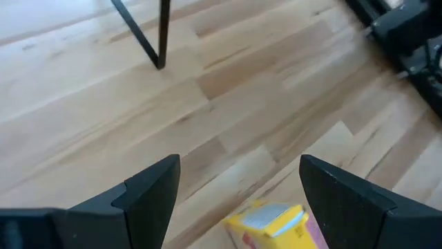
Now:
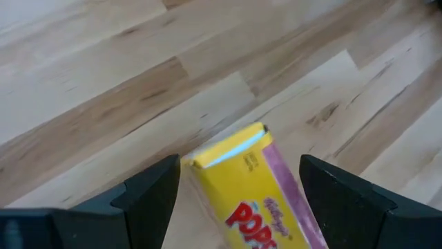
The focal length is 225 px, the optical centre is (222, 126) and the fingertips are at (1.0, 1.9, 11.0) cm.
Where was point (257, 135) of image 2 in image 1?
[299, 214]
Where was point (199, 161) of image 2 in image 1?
[268, 233]
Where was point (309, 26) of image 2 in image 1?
[312, 103]
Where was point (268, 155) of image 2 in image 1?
[308, 226]
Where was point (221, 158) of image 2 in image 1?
[280, 230]
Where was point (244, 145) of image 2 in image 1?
[292, 222]
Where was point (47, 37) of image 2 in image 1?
[127, 128]
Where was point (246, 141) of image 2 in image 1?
[293, 219]
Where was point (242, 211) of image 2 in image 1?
out of view
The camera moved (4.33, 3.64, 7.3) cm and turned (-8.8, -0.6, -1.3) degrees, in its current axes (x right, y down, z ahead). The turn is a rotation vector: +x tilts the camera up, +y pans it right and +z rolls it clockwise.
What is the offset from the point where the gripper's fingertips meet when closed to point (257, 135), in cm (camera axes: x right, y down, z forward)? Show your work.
Match in image 1: (299, 214)
Lens distortion: small
Without the rotation = (299, 214) rotated by (8.8, 0.6, 1.3) degrees = (296, 178)
Parallax in y = 178 - 135 = 43 px
Pixels from centre = 178 - 126 = 52 px
Depth = (focal length · move down - pixels from centre · move ahead) / parallax = (225 · 3.64 - 52 · 7.3) / 43 = (819 - 379.6) / 43 = 439.4 / 43 = 10.2 cm
Right of the camera = (x - centre x) · depth / focal length = (257 - 222) · 10.2 / 225 = 1.6 cm
Down from the camera = (y - centre y) · depth / focal length = (135 - 126) · 10.2 / 225 = 0.4 cm
Offset = (right, down, depth) - fingertips = (1.6, 0.4, 10.2) - (1.0, 1.9, 11.0) = (0.6, -1.5, -0.8) cm
Between the fingers? maybe
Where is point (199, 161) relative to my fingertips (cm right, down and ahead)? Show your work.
Match in image 1: (268, 233)
Lens distortion: small
Without the rotation = (268, 233) rotated by (8.8, 0.6, 1.3) degrees = (266, 194)
Parallax in x = 266 - 199 = 67 px
Pixels from centre = 266 - 222 = 44 px
Depth = (focal length · move right - pixels from centre · move ahead) / parallax = (225 · 4.33 - 44 · 7.3) / 67 = (974.25 - 321.2) / 67 = 653.05 / 67 = 9.7 cm
Right of the camera = (x - centre x) · depth / focal length = (199 - 222) · 9.7 / 225 = -1.0 cm
Down from the camera = (y - centre y) · depth / focal length = (161 - 126) · 9.7 / 225 = 1.5 cm
Offset = (right, down, depth) - fingertips = (-1.0, 1.5, 9.7) - (1.0, 1.9, 11.0) = (-2.0, -0.4, -1.3) cm
Between the fingers? yes
